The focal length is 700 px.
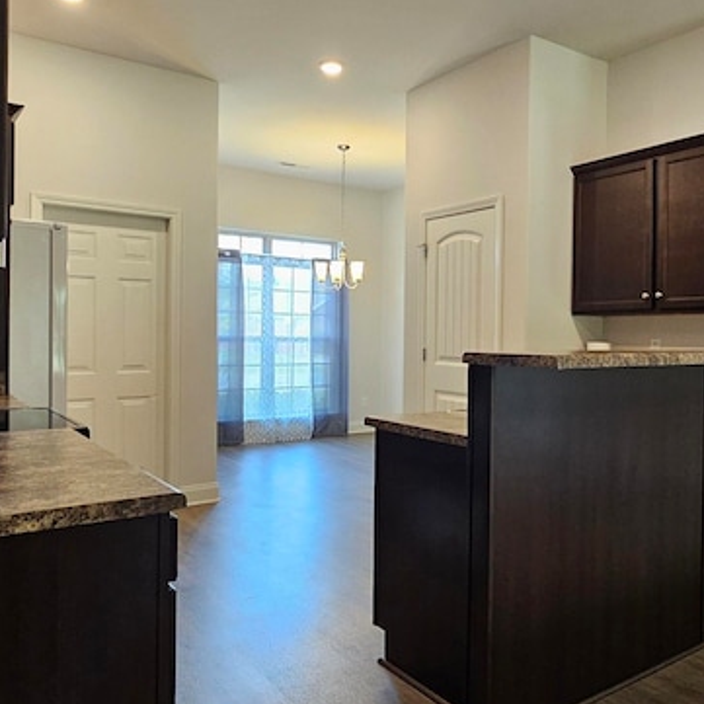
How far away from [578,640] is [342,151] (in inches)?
225

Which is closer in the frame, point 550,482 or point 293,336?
point 550,482

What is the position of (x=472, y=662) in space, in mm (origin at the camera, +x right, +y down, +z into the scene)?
(366, 920, 2079)

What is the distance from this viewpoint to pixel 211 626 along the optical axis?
117 inches

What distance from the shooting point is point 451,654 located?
2.23 m

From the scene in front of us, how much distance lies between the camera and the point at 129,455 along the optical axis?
16.9ft

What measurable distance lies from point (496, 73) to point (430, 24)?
0.60 metres

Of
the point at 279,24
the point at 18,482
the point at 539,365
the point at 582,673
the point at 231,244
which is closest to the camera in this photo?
the point at 18,482

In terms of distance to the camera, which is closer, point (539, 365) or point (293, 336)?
point (539, 365)

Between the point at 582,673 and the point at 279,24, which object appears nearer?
the point at 582,673

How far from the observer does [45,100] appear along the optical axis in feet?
15.2

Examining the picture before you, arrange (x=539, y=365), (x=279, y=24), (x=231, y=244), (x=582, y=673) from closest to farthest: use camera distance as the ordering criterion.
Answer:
(x=539, y=365)
(x=582, y=673)
(x=279, y=24)
(x=231, y=244)

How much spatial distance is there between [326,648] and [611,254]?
9.06ft

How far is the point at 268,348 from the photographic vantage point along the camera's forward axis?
26.7ft

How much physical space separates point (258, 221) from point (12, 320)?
4679mm

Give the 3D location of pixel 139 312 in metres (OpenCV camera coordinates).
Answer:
(-1.49, -0.28, 5.15)

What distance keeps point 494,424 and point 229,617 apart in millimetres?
1681

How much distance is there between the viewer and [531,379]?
2.07m

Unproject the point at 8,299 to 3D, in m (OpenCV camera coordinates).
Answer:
(-1.63, -0.26, 3.54)

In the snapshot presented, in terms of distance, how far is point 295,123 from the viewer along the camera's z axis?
622 centimetres

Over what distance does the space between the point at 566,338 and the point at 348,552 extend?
1.90 m

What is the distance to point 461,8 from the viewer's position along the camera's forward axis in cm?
383

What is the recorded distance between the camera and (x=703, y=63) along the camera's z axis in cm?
392
